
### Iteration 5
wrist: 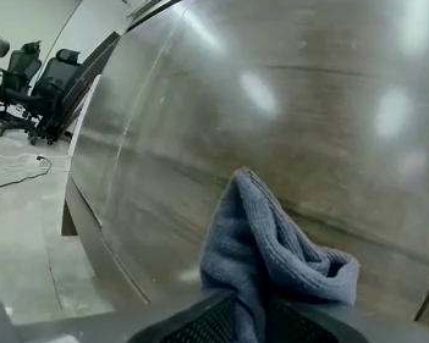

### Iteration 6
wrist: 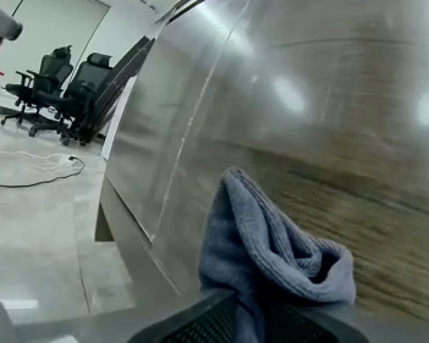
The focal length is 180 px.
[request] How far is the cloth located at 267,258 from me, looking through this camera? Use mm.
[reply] 65mm
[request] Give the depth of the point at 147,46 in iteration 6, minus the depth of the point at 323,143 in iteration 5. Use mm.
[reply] 2268mm
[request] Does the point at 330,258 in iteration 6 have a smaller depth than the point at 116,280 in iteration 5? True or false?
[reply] true
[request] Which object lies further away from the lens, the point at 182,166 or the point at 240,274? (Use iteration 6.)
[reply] the point at 182,166
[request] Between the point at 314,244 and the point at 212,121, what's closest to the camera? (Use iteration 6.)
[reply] the point at 314,244
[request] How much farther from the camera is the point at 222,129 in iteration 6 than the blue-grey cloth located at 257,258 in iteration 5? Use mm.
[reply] 88mm
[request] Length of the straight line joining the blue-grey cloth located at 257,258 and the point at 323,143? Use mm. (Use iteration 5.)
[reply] 75mm
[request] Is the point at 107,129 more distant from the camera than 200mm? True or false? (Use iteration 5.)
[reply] true
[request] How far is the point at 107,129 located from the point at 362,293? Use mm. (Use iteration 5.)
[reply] 424mm
